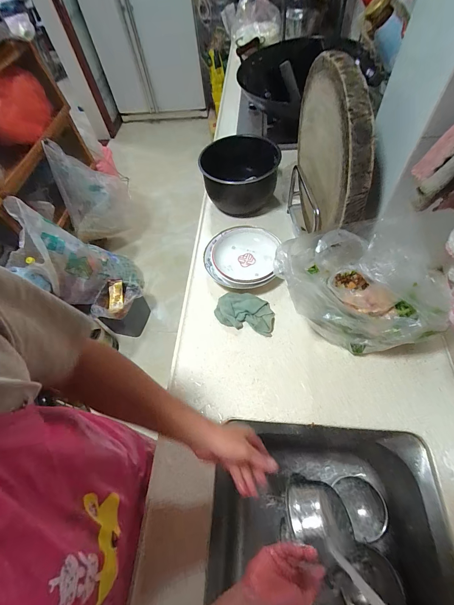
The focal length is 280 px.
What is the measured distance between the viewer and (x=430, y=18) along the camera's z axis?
1.426ft

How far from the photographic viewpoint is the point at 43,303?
0.292 metres

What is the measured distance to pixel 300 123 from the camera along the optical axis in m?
0.725

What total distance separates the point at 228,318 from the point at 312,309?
208 mm

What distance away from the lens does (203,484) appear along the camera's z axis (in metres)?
0.498

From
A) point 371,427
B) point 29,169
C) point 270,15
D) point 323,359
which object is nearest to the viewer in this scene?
point 371,427

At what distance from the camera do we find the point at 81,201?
1508 mm

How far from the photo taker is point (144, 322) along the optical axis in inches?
58.79

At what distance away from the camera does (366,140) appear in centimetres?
43.7

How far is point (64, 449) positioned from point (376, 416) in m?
0.530

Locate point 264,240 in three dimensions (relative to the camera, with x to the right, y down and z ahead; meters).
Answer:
(0.103, -0.171, 0.761)

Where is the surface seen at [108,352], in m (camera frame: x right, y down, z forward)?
(-0.178, 0.075, 0.413)

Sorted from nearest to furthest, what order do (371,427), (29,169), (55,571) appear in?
(55,571)
(371,427)
(29,169)

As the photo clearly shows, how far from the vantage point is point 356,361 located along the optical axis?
1.960 feet

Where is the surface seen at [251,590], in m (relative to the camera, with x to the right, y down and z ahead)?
(0.032, 0.380, 0.363)

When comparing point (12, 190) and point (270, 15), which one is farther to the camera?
point (270, 15)

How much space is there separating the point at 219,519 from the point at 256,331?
0.406 metres

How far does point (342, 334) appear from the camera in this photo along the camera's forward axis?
57.8cm

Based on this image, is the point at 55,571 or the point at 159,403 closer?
the point at 55,571

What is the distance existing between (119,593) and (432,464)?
1.791 feet

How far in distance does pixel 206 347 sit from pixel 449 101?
58.0cm

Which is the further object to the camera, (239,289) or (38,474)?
(239,289)

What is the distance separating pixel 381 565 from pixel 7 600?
0.678 m
